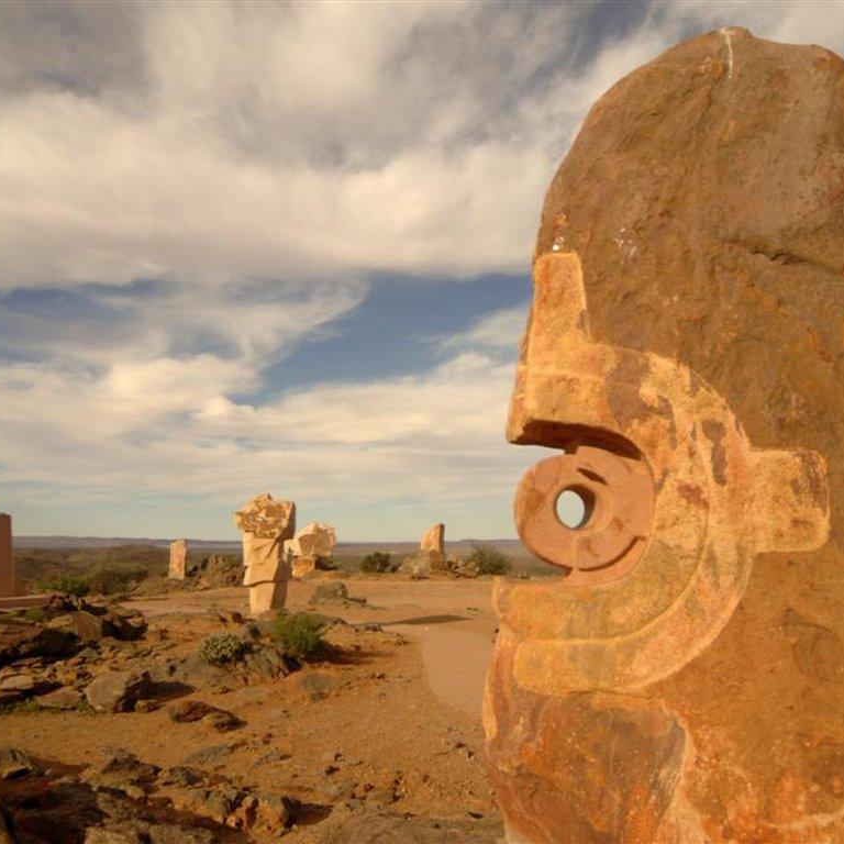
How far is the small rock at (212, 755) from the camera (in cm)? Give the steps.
Edges: (187, 763), (233, 746)
Physical size: about 39.1 cm
Size in the image = sqrt((233 - 187)^2 + (763 - 746)^2) = 49 px
Focal length: about 750 px
Distance from the camera = focal length * physical size / size in the image = 750 * 39.1 / 49 = 598.5 cm
